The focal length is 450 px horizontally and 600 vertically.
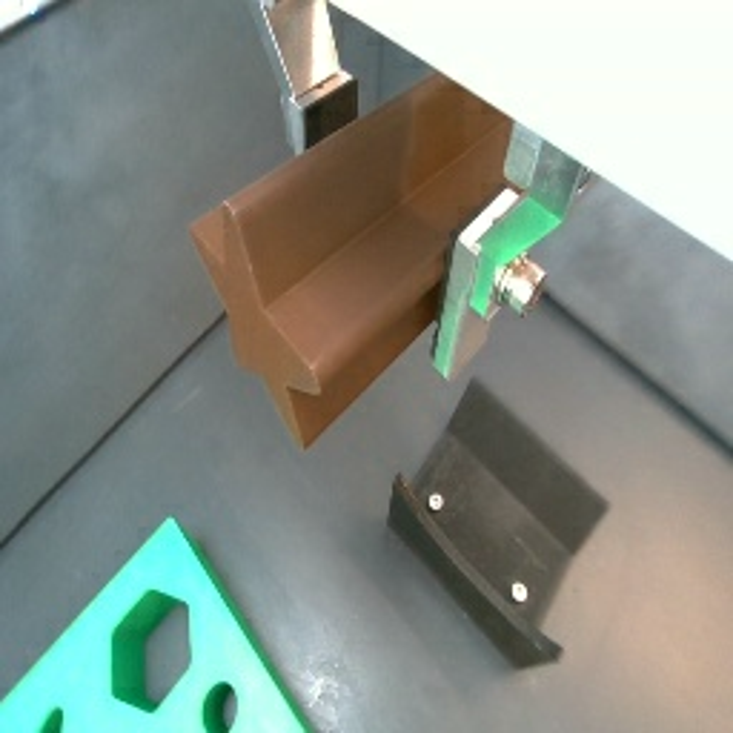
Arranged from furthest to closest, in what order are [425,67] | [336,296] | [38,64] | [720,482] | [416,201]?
[425,67], [720,482], [38,64], [416,201], [336,296]

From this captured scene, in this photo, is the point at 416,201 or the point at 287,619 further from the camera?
the point at 287,619

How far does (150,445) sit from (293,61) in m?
0.31

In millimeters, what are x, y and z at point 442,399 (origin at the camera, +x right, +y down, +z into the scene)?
(74, 19, 391)

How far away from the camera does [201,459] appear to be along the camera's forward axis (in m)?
0.37

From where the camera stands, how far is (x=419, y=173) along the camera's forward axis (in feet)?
0.44

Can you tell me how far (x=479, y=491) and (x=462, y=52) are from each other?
1.017 feet

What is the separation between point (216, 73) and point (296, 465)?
0.871 ft

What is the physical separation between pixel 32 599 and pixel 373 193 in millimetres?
361

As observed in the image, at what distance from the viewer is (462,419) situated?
365 millimetres

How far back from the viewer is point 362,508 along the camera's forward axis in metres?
0.36

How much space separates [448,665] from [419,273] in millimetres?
268

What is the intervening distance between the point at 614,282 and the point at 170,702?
418mm

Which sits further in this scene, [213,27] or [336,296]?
[213,27]

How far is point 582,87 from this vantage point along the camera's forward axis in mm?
64

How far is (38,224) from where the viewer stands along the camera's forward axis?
1.095 feet

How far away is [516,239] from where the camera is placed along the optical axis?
4.16 inches

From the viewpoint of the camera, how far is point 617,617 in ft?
1.07

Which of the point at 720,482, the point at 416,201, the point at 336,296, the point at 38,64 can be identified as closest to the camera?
the point at 336,296

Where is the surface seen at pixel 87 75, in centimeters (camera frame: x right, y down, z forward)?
(-20.8, -16.9, 34.1)

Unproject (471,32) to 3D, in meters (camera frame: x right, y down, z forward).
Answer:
(0.019, -0.042, 0.073)

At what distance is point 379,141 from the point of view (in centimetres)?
11.9

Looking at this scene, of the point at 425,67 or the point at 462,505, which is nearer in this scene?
the point at 462,505
